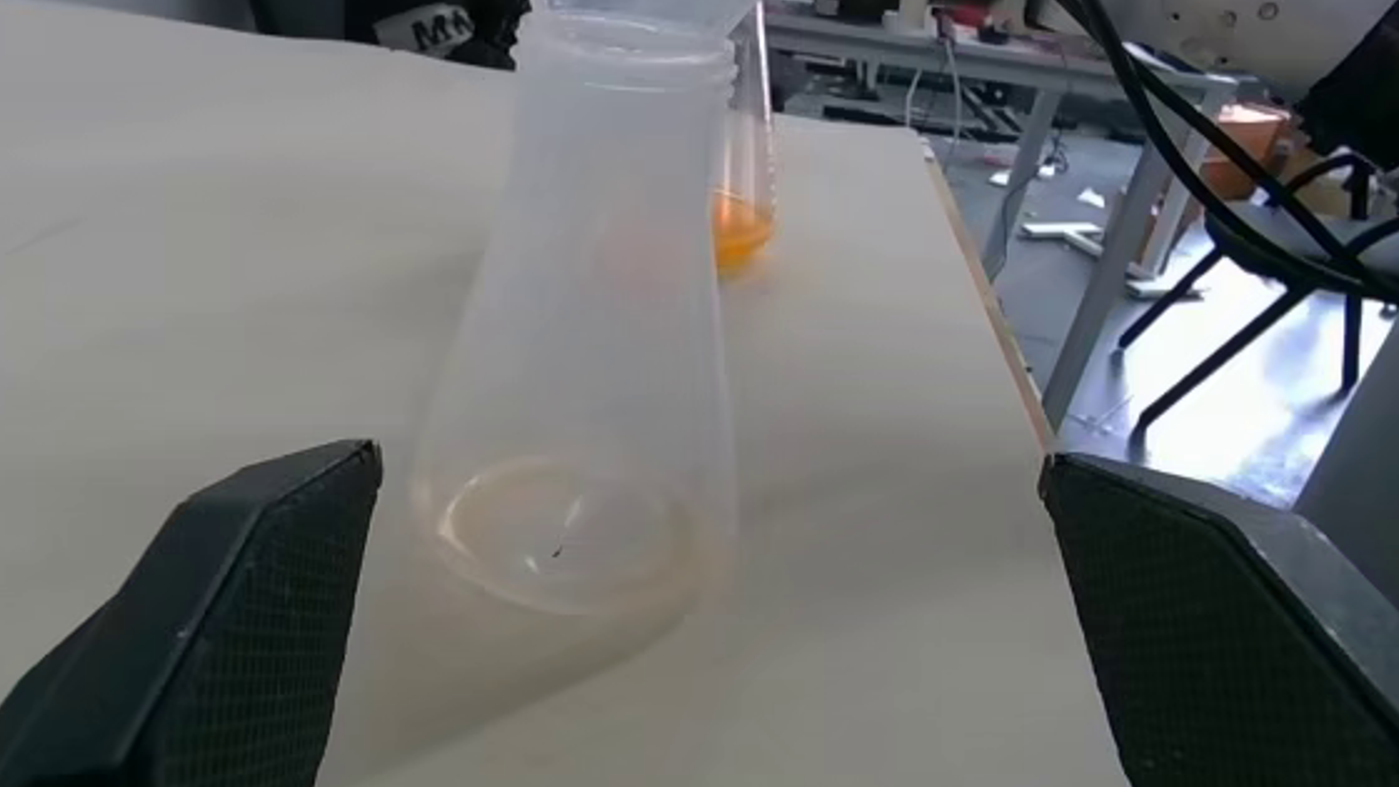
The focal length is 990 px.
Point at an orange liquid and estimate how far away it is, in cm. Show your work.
Pixel: (740, 226)
Edge pixels: (743, 198), (743, 268)
Span in the image = 268 - 198 = 70 px
True span ≈ 3.2 cm
Distance from the camera = focal length · true span / span in the image = 990 · 3.2 / 70 = 45.3 cm
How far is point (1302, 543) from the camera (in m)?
0.07
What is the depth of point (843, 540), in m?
0.27
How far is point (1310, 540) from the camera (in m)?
0.07
